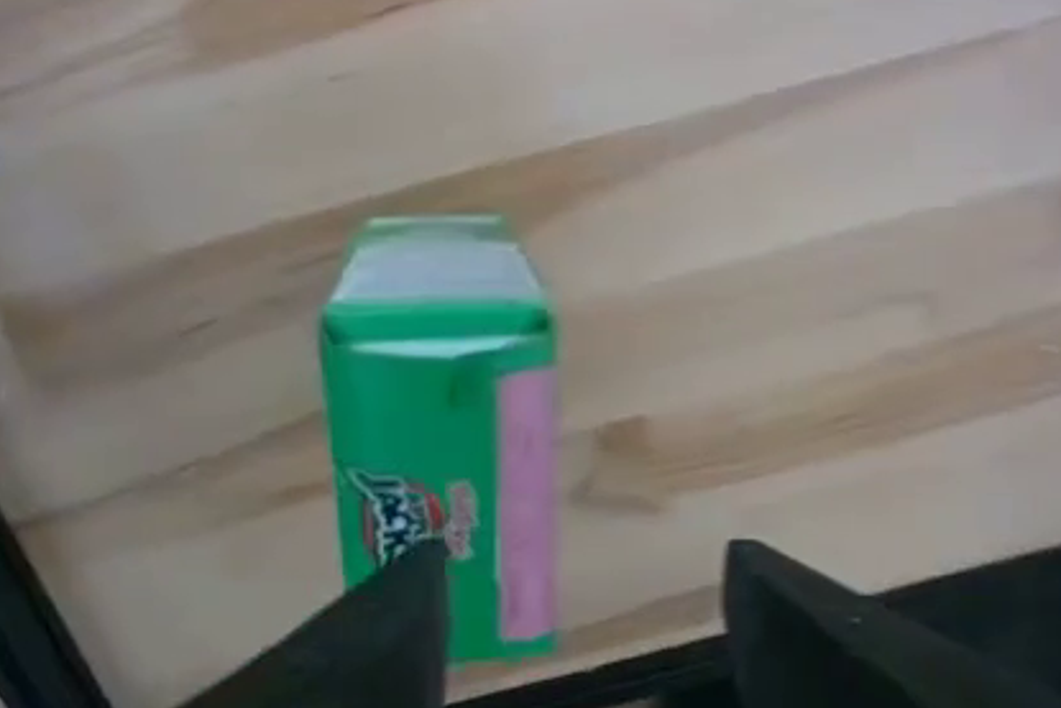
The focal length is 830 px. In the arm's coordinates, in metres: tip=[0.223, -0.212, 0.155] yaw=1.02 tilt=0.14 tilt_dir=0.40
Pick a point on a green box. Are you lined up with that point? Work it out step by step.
Green box: pixel (435, 330)
Spot straight below the gripper: (546, 447)
Gap right in the picture ≈ -0.018 m
Gap up in the picture ≈ 0.021 m
Picture right, in the arm's axes = (cos(yaw), sin(yaw)) = (cos(1.02), sin(1.02)) = (0.523, 0.852)
Picture up, in the arm's axes = (-sin(yaw), cos(yaw)) = (-0.852, 0.523)
Move = gap right × picture right + gap up × picture up = -0.018 × (0.523, 0.852) + 0.021 × (-0.852, 0.523) = (-0.027, -0.004) m
Target = tip + move = (0.223, -0.212) + (-0.027, -0.004) = (0.196, -0.216) m
Length of the move = √((-0.027)² + (-0.004)²) = 0.027 m
Lined up (within 0.02 m)? 0.027 ≥ 0.02, so no
